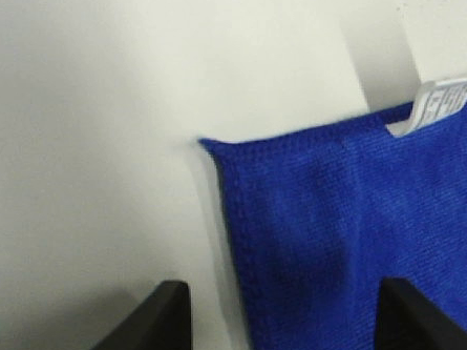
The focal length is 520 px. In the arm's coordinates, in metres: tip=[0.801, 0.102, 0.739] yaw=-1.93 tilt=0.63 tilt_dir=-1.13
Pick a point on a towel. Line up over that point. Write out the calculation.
Towel: at (450, 246)
Spot straight below the gripper: (254, 308)
Error right in the image ~ 0.069 m
Error up in the image ~ 0.015 m
Image right, in the arm's axes = (cos(yaw), sin(yaw)) = (cos(-1.93), sin(-1.93)) = (-0.352, -0.936)
Image up, in the arm's axes = (-sin(yaw), cos(yaw)) = (0.936, -0.352)
Move = error right * image right + error up * image up = 0.069 * (-0.352, -0.936) + 0.015 * (0.936, -0.352) = (-0.010, -0.070) m
Target = tip + move = (0.801, 0.102) + (-0.010, -0.070) = (0.791, 0.032) m
Distance to move = sqrt((-0.010)**2 + (-0.070)**2) = 0.071 m
Already lined up (within 0.02 m)? 0.071 >= 0.02, so no
